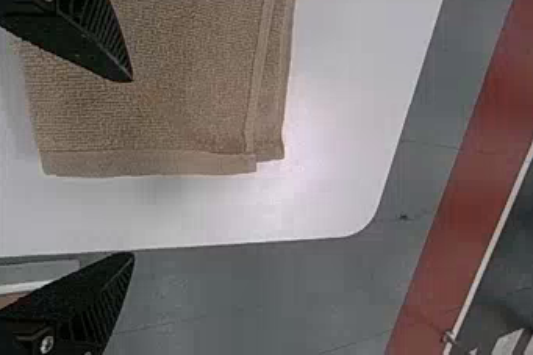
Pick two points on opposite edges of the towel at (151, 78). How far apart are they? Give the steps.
Real size ≈ 16.9 cm
Edge pixels: (25, 78), (286, 78)
Apparent size = 286 − 25 = 261 px
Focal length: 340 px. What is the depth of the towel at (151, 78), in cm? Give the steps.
Distance = focal length × real size / apparent size = 340 × 16.9 / 261 = 22.0 cm
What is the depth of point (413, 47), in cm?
33.5
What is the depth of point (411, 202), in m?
1.812
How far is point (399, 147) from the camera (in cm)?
161.8
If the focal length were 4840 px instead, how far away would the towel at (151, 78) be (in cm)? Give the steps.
Distance = focal length × real size / apparent size = 4840 × 16.9 / 261 = 313.4 cm
